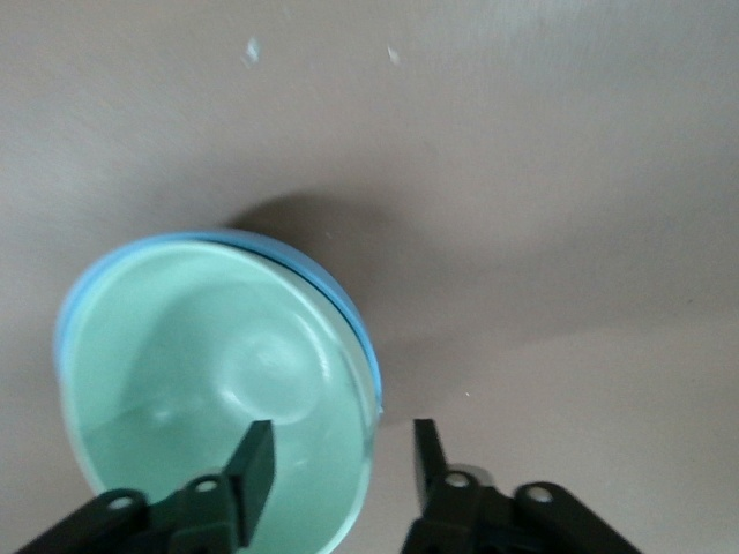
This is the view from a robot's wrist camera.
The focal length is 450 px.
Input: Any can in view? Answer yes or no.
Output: no
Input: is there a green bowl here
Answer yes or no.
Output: yes
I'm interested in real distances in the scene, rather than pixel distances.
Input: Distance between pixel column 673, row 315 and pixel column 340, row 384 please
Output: around 167 mm
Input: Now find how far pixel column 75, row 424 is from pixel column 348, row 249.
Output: around 132 mm
